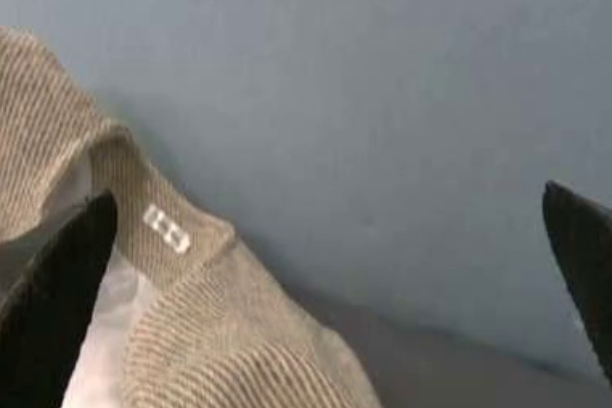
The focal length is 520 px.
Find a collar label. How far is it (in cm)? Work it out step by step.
Location: (167, 232)
Endpoints: (146, 210), (189, 250)
Apparent span = √((189 − 146)² + (250 − 210)²) = 59 px
Physical span ≈ 5.4 cm
Depth = focal length × physical span ÷ apparent span = 520 × 5.4 ÷ 59 = 47.6 cm
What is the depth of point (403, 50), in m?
0.415
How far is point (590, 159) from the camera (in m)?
0.388
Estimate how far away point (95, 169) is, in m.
0.471
